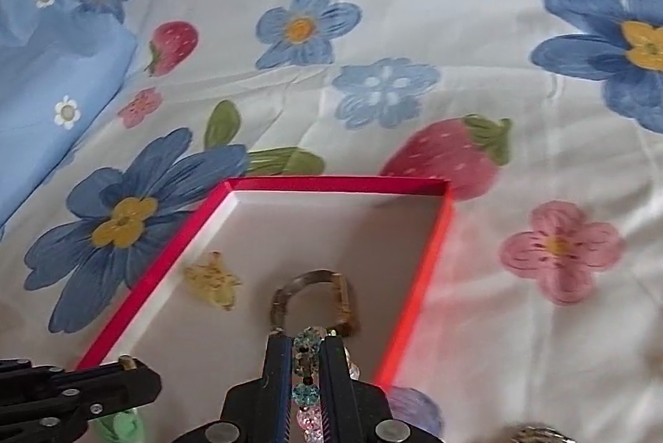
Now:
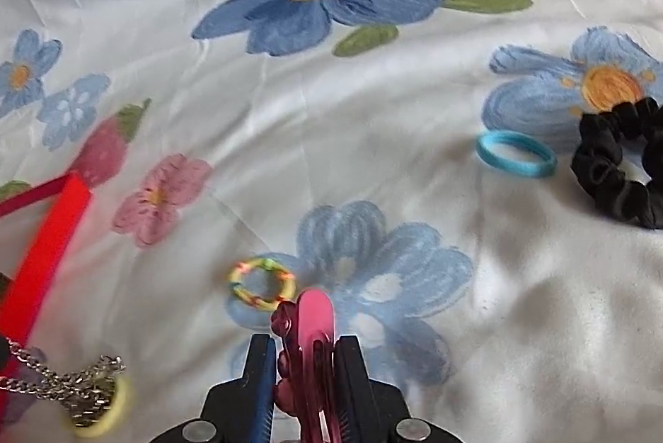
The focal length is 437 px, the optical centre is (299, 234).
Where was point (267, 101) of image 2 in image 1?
out of view
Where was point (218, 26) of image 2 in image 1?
[562, 62]
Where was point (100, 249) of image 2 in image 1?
[492, 287]
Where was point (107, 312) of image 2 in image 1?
[529, 372]
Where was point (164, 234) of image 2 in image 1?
[583, 296]
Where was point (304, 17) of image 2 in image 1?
[653, 90]
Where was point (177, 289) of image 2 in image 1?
[615, 366]
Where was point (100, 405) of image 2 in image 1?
out of view
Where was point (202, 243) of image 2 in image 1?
[633, 321]
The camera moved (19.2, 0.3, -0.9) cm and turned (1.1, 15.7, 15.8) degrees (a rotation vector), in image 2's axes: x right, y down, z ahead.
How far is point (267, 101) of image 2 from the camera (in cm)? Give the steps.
Match in image 1: out of view, so can't triangulate
Depth by eye ≈ 30.0 cm
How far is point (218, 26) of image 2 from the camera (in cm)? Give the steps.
Match in image 1: (562, 62)
Lens distortion: too large to triangulate
Depth by eye ≈ 42.5 cm
